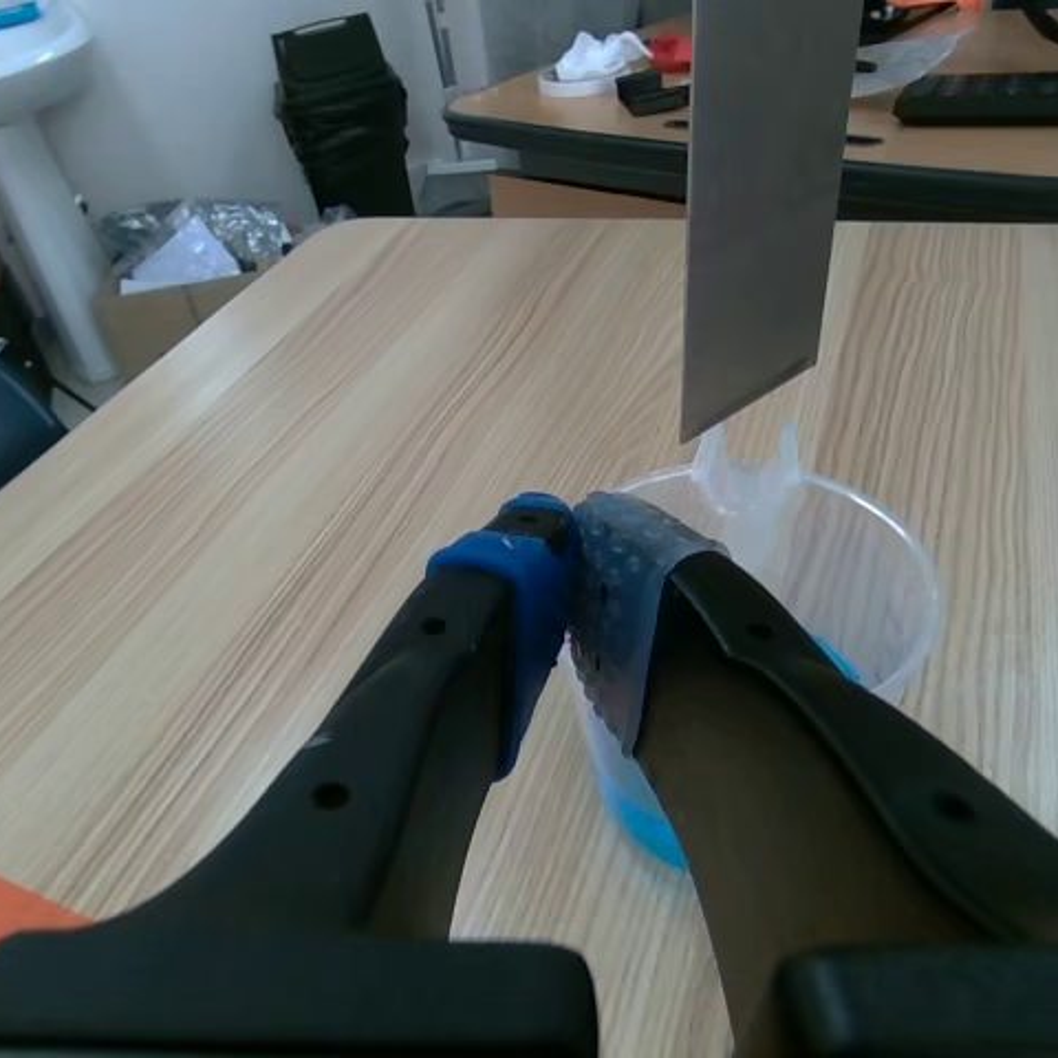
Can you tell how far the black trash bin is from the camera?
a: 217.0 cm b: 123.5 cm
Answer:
a
